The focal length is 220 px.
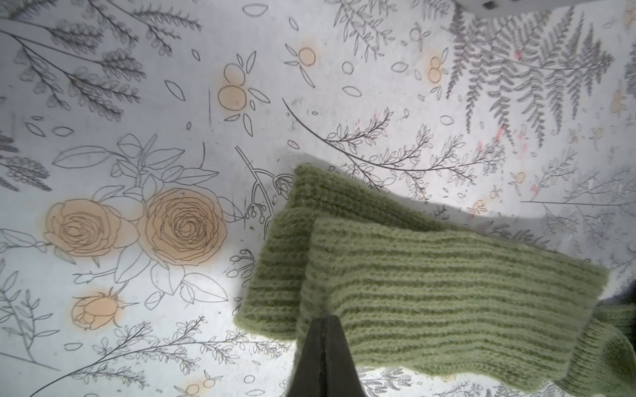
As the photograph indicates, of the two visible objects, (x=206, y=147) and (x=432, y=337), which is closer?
(x=206, y=147)

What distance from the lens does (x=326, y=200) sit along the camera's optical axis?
125 mm

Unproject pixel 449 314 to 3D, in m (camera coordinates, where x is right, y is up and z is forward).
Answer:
(0.082, -0.069, 0.143)

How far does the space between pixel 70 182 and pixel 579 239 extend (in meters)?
0.367

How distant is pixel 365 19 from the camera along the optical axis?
11.8 cm

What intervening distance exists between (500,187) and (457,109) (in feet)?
0.225

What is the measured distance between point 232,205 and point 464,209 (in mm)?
156

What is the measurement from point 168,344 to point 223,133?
11.2 cm

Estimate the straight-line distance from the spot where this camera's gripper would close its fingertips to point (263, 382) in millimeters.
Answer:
87

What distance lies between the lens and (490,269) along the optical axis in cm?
14.9

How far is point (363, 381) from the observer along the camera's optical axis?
0.168m

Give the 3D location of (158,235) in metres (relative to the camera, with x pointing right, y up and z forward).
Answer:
(-0.081, -0.017, 0.111)

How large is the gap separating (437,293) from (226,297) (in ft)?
0.411

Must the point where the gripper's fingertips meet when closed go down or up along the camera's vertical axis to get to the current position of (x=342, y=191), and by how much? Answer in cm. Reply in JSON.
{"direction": "up", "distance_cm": 5.5}

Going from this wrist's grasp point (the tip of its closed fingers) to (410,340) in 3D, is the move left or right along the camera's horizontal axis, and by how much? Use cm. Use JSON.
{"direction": "right", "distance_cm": 5.4}

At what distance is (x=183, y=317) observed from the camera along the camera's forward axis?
0.402ft

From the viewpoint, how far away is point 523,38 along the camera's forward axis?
0.479ft

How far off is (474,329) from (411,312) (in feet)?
0.190

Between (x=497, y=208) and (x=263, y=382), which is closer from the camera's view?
(x=263, y=382)

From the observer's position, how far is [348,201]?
0.130m

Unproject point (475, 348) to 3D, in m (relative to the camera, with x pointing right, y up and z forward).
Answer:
(0.111, -0.101, 0.162)

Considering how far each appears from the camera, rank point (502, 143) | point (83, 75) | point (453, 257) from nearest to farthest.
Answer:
1. point (83, 75)
2. point (453, 257)
3. point (502, 143)

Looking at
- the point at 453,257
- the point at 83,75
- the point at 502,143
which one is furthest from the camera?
the point at 502,143

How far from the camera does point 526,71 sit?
152 millimetres

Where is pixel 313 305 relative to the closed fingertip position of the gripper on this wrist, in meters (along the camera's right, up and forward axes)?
(-0.004, 0.001, 0.016)

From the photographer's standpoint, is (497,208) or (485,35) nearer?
(485,35)

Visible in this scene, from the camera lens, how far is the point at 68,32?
8.8 cm
